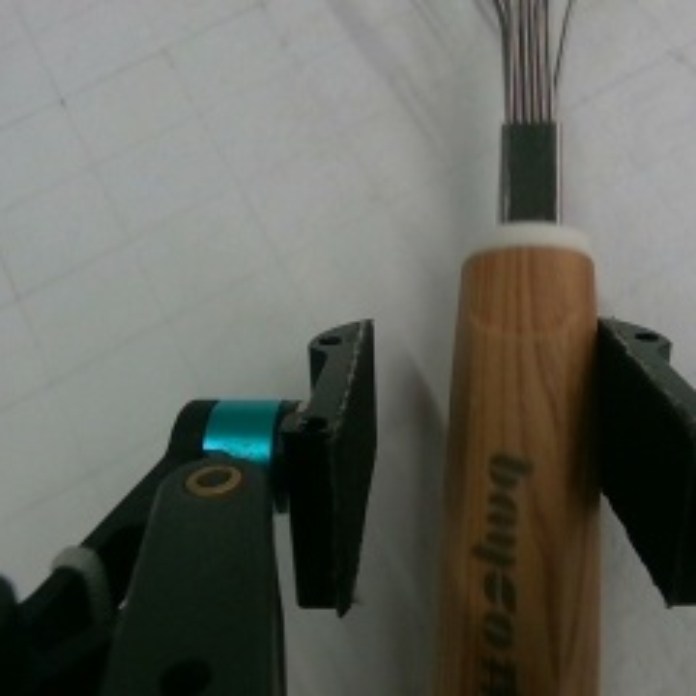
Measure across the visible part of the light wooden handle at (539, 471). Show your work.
True span ≈ 1.9 cm
Edge pixels: (448, 471), (593, 471)
Span in pixels = 593 - 448 = 145 px
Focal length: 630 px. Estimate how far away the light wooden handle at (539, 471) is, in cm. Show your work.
Depth = focal length × true span / span in pixels = 630 × 1.9 / 145 = 8.3 cm
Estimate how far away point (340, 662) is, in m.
0.099
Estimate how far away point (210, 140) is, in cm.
12.8
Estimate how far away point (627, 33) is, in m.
0.132
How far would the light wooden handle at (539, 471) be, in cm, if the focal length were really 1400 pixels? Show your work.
Depth = focal length × true span / span in pixels = 1400 × 1.9 / 145 = 18.3 cm
